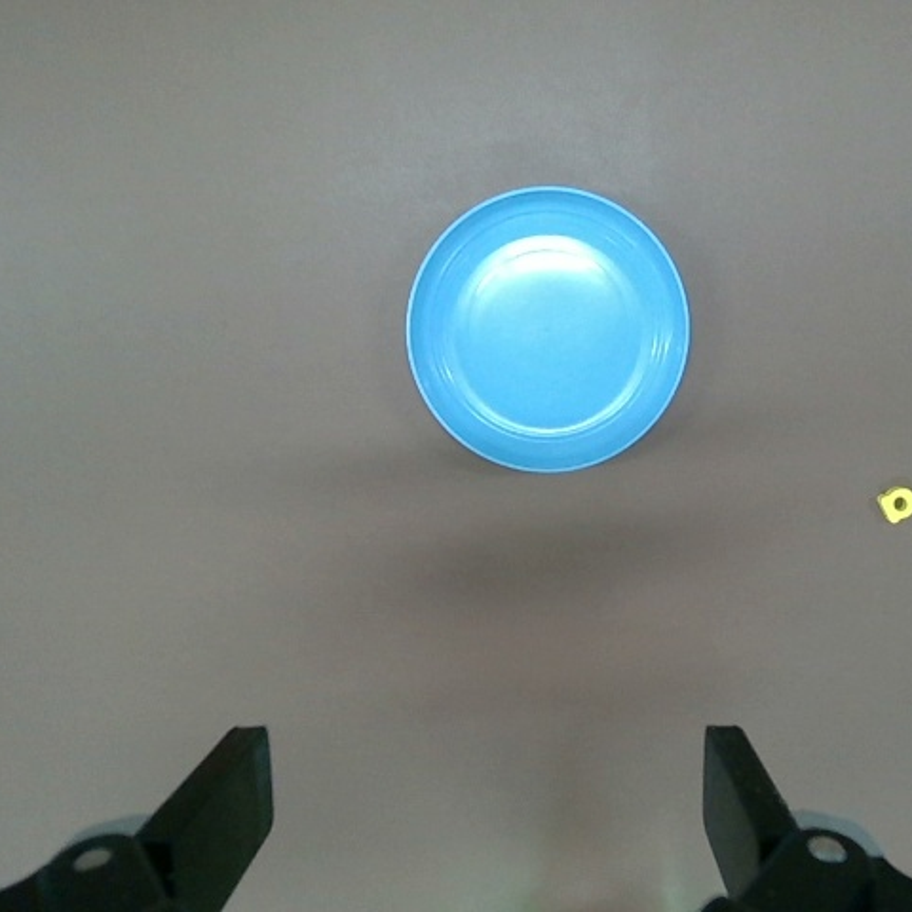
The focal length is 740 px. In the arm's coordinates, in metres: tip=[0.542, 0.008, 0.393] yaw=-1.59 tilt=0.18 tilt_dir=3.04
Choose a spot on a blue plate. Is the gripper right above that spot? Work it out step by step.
Blue plate: pixel (550, 322)
Spot straight below the gripper: (529, 408)
Gap right in the image ≈ 0.016 m
Gap up in the image ≈ 0.061 m
Image right, in the arm's axes = (cos(yaw), sin(yaw)) = (cos(-1.59), sin(-1.59)) = (-0.019, -1.000)
Image up, in the arm's axes = (-sin(yaw), cos(yaw)) = (1.000, -0.019)
Move = gap right · image right + gap up · image up = 0.016 · (-0.019, -1.000) + 0.061 · (1.000, -0.019) = (0.061, -0.017) m
New position = tip + move = (0.542, 0.008) + (0.061, -0.017) = (0.603, -0.009) m
Distance to move = √(0.061² + (-0.017)²) = 0.063 m
Lined up (within 0.02 m)? 0.063 ≥ 0.02, so no
